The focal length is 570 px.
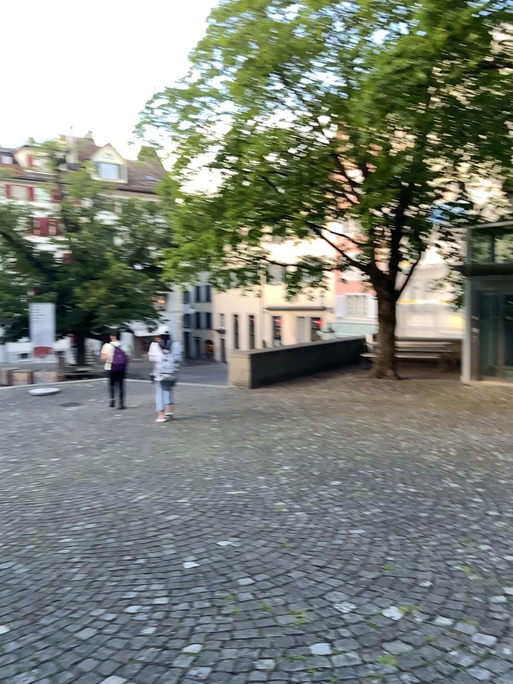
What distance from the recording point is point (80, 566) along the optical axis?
3359 mm

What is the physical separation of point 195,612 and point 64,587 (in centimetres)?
83

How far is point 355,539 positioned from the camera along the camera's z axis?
3.56 meters

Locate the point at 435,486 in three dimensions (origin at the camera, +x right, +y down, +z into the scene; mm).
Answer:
(1446, 1218, 4594)

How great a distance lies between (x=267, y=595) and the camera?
9.33ft

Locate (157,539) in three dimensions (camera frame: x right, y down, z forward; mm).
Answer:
(-637, 1338, 3730)

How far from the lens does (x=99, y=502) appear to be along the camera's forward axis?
465 centimetres

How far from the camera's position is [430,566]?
3.09 metres

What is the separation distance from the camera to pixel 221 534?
12.4 ft

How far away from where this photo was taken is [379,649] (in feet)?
7.68

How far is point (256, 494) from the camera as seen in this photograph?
4676 millimetres

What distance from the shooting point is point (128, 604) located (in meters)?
2.84

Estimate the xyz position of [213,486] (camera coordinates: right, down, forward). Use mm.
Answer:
(-362, 1318, 4969)

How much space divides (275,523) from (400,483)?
1.34 metres
